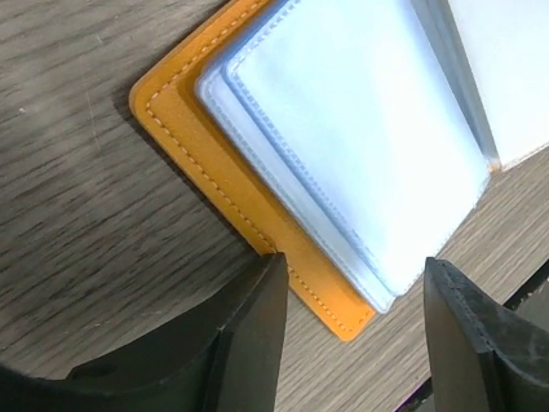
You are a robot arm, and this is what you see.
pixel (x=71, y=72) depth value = 4.5 in.
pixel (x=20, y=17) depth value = 4.2 in.
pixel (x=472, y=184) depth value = 6.9 in.
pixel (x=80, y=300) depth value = 5.1 in.
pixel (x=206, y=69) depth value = 4.7 in.
